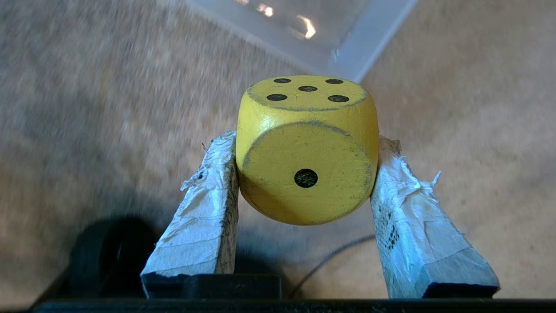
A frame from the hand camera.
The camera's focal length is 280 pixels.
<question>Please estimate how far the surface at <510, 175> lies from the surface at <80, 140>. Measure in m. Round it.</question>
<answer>0.67 m.</answer>
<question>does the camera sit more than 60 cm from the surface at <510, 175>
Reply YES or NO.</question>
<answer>NO.</answer>
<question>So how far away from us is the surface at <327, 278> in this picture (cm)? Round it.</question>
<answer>61 cm.</answer>
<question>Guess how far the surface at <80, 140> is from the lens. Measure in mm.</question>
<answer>408 mm.</answer>
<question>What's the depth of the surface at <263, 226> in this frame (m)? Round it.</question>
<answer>0.51 m.</answer>
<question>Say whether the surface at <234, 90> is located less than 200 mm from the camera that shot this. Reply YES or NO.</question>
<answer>NO.</answer>
